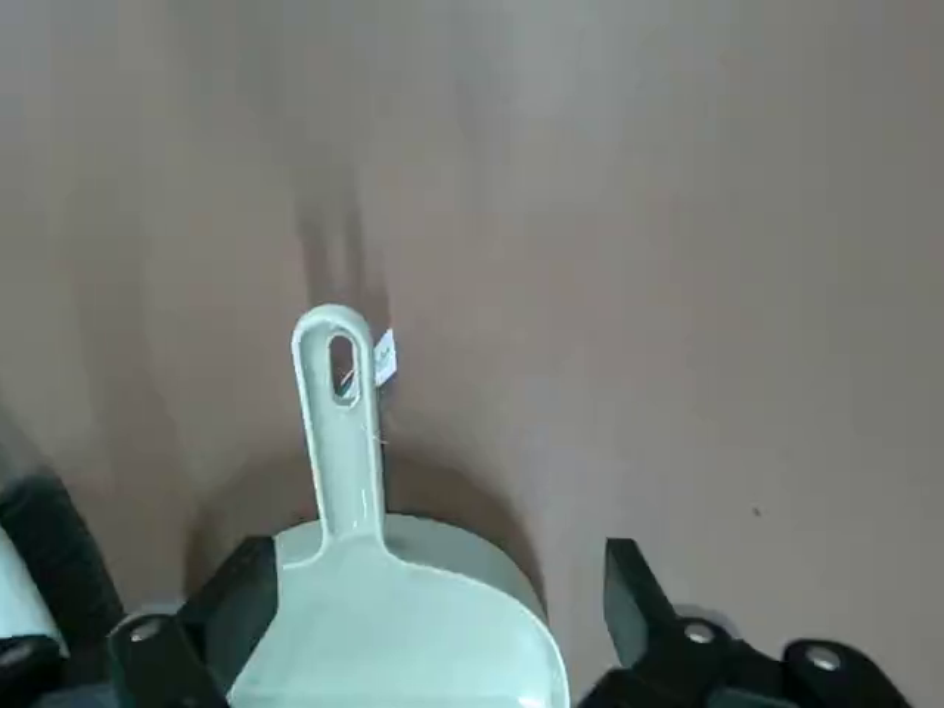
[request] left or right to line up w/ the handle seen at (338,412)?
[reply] left
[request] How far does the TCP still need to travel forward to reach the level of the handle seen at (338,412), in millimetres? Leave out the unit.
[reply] 96
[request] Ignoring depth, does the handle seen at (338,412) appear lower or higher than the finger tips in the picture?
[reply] higher
